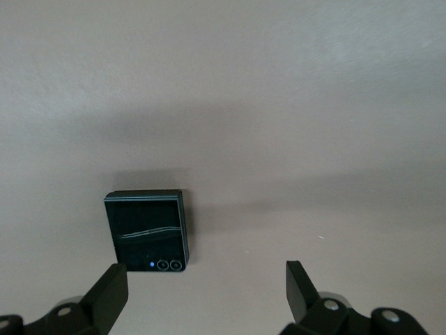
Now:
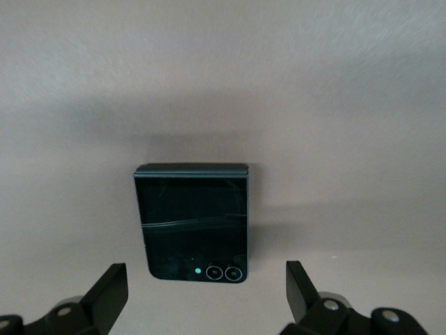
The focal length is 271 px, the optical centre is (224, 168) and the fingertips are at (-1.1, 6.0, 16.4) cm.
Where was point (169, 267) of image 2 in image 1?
[132, 262]
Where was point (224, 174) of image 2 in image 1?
[164, 197]
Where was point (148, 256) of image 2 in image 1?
[116, 254]
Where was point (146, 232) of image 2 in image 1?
[115, 239]
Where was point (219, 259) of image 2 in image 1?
[165, 256]
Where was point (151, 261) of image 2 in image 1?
[119, 258]
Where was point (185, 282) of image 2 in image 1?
[144, 272]
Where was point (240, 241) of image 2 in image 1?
[178, 243]
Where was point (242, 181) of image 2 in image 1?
[175, 203]
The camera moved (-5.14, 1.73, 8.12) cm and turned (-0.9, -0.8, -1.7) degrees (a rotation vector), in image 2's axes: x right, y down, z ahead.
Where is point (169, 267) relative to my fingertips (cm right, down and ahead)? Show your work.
In image 1: (132, 262)
Lens distortion: small
Corrected for the turn = (132, 262) rotated by (0.9, 0.8, 1.7) degrees = (134, 254)
Parallax in x = 134 − 169 = -35 px
Pixels from centre = 134 − 224 = -90 px
Depth = (focal length × move right − pixels from centre × move ahead) / parallax = (271 × (-5.14) − (-90) × 8.12) / (-35) = (-1392.94 − (-730.8)) / (-35) = -662.14 / (-35) = 18.9 cm
Right of the camera = (x − centre x) × depth / focal length = (169 − 224) × 18.9 / 271 = -3.8 cm
Down from the camera = (y − centre y) × depth / focal length = (267 − 168) × 18.9 / 271 = 6.9 cm
From the fingertips = (right, down, depth) − fingertips = (-3.8, 6.9, 18.9) − (-1.1, 6.0, 16.4) = (-2.7, 0.9, 2.5) cm
Is that point where the fingertips would close? no
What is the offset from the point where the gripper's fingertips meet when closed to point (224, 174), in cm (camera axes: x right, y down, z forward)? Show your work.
In image 1: (164, 197)
Lens distortion: small
Corrected for the turn = (164, 197) rotated by (0.9, 0.8, 1.7) degrees = (167, 191)
Parallax in x = 167 − 224 = -57 px
Pixels from centre = 167 − 224 = -57 px
Depth = (focal length × move right − pixels from centre × move ahead) / parallax = (271 × (-5.14) − (-57) × 8.12) / (-57) = (-1392.94 − (-462.84)) / (-57) = -930.1 / (-57) = 16.3 cm
Right of the camera = (x − centre x) × depth / focal length = (224 − 224) × 16.3 / 271 = 0.0 cm
Down from the camera = (y − centre y) × depth / focal length = (174 − 168) × 16.3 / 271 = 0.4 cm
From the fingertips = (right, down, depth) − fingertips = (0.0, 0.4, 16.3) − (-1.1, 6.0, 16.4) = (1.1, -5.6, -0.1) cm
Is that point where the fingertips would close? no
